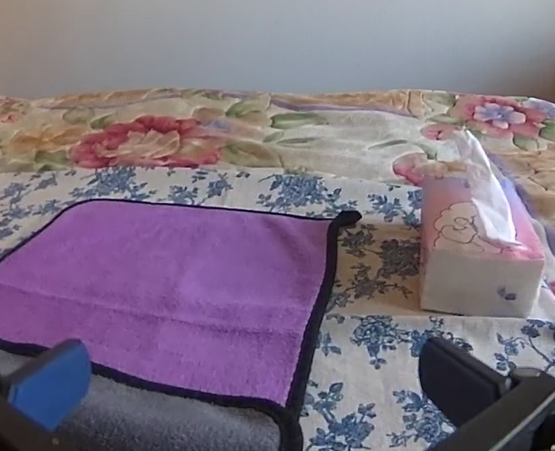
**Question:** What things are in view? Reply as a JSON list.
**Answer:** ["purple and grey cloth with black edging", "pack of tissues", "white fabric with blue flowers", "fabric with large colourful flowers", "gripper fingers", "wall"]

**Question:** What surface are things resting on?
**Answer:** Floral-patterned fabric

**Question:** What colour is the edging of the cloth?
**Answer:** The cloth's edging is black.

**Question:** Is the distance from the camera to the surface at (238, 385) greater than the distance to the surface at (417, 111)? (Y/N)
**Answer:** N

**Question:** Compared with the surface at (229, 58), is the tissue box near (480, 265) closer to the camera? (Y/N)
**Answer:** Y

